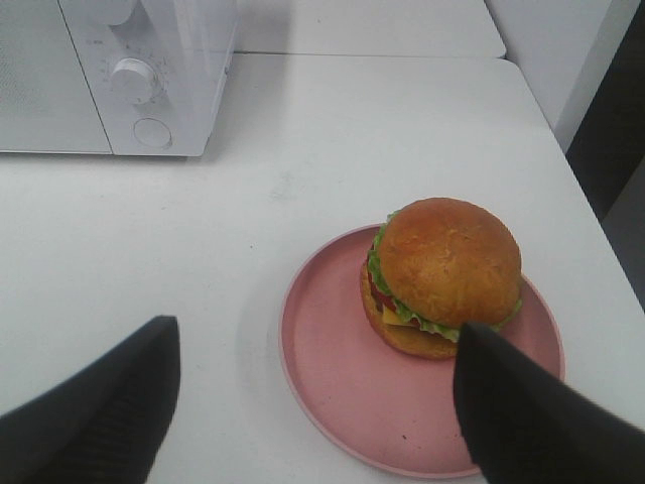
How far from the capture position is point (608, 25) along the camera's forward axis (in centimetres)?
48.2

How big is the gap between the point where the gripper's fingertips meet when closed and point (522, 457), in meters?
0.047

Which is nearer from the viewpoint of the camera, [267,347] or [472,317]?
[472,317]

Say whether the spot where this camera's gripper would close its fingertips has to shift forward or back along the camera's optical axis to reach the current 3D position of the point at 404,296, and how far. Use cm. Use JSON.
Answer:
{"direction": "forward", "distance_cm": 20.5}

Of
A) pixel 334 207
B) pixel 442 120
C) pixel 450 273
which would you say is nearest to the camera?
pixel 450 273

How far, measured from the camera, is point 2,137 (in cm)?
49.8

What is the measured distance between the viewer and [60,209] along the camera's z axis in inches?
19.00

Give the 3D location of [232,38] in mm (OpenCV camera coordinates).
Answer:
(-116, -238, 651)

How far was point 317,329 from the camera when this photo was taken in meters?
0.378

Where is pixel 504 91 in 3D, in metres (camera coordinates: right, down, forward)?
(0.221, -0.162, 0.619)

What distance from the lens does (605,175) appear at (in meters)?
0.644

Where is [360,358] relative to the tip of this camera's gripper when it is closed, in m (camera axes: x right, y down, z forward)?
(0.027, 0.065, 0.243)

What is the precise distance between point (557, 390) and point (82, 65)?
18.20 inches

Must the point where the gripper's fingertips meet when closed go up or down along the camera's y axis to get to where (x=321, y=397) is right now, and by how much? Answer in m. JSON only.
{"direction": "down", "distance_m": 0.087}

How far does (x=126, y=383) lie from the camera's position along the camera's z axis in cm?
8.2

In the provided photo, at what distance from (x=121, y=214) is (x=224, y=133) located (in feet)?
0.484

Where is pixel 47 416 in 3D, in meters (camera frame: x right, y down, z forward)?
(-0.038, 0.027, 0.070)

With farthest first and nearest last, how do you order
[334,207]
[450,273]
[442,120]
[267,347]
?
[442,120] → [334,207] → [267,347] → [450,273]

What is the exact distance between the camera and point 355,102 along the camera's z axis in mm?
602

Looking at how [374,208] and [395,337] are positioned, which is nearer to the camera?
[395,337]

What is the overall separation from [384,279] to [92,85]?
0.320 m

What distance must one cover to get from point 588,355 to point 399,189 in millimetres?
217

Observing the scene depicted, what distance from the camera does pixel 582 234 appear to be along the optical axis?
1.515 feet

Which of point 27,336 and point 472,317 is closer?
point 472,317

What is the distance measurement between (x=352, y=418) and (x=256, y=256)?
0.166 metres

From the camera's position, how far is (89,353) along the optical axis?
1.235 ft

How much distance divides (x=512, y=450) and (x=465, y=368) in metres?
0.023
